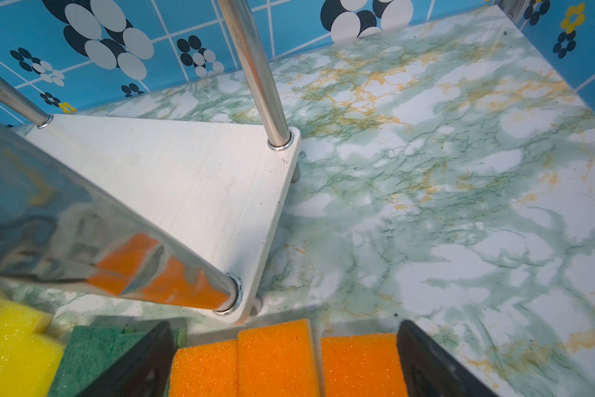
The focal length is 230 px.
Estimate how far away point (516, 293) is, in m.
0.20
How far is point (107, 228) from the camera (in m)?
0.09
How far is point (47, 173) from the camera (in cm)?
6.9
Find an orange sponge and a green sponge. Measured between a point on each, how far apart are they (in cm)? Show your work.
Orange sponge: pixel (278, 381), depth ≈ 19.4 cm
Green sponge: pixel (97, 345), depth ≈ 25.0 cm
Gap across the image ≈ 19.8 cm
Depth gap = 25.0 − 19.4 = 5.6 cm
Straight-line distance = √(gap across the image² + depth gap²) = √(19.8² + 5.6²) = 20.6 cm
